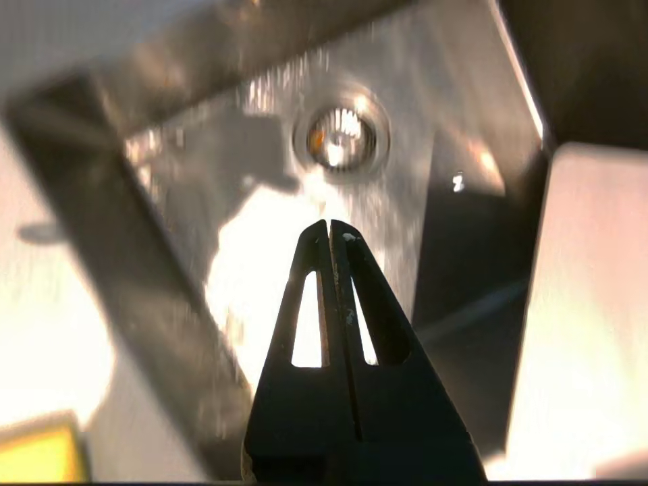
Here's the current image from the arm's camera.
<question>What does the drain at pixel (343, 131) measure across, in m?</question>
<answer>Roughly 0.11 metres</answer>
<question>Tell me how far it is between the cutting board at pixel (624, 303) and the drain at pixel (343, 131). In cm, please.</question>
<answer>Roughly 32 centimetres</answer>
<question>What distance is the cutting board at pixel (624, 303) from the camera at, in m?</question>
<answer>Roughly 0.34 metres</answer>
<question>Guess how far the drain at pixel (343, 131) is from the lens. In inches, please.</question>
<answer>Roughly 20 inches</answer>
